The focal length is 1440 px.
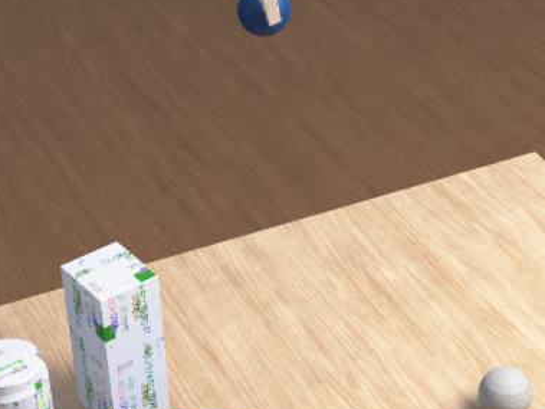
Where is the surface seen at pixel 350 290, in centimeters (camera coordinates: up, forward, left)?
(-10.3, 173.7, -9.3)

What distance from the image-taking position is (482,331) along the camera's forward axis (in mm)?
1664

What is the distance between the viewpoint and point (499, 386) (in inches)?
59.36

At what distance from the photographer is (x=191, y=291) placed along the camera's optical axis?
1742 millimetres

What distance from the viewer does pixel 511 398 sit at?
1.504 metres

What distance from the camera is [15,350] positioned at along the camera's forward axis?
1438 mm

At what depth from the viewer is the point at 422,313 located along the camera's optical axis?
1696 mm

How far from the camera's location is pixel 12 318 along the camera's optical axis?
5.595 feet

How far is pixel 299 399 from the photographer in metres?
1.574

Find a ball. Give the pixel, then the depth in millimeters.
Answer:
(505, 393), 1505 millimeters
